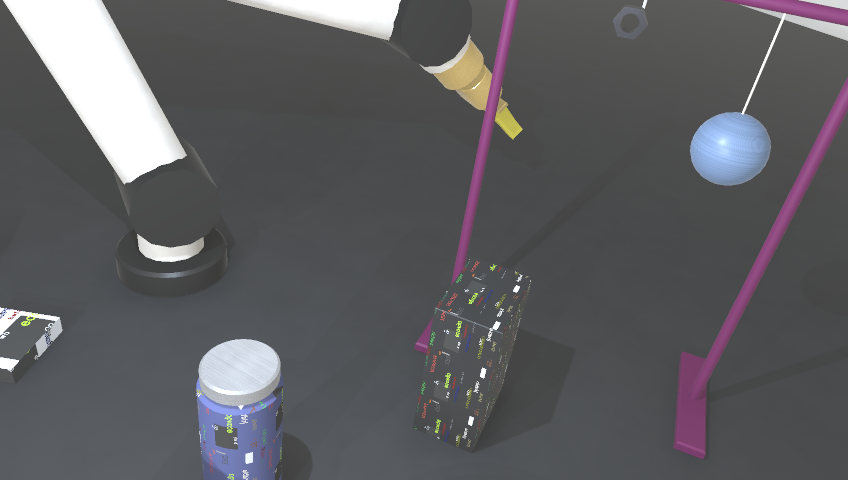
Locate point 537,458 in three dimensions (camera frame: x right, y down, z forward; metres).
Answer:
(0.113, 0.217, 0.627)

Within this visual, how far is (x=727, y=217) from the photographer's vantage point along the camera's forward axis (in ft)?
3.771

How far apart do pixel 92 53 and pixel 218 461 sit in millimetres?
397

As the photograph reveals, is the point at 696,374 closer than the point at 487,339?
No

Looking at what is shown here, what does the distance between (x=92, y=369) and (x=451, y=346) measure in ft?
1.227

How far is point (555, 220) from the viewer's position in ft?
3.446

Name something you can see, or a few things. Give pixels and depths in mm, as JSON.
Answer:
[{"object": "box", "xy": [469, 351], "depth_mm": 562}, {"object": "ball", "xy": [730, 148], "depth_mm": 550}]

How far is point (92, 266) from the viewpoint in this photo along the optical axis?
78.5 centimetres

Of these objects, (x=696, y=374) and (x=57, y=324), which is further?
(x=696, y=374)

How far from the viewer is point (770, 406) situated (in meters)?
0.737

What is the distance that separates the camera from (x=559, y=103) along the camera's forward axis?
1.568m

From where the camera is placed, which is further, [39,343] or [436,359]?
[39,343]

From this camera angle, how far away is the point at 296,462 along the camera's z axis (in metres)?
0.585

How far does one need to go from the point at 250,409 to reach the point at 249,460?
0.177 feet

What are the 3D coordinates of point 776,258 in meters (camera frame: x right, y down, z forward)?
(0.583, 0.031, 1.043)

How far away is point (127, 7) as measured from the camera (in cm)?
176.4

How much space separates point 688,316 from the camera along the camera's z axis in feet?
2.849

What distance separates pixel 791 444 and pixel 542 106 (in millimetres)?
1011
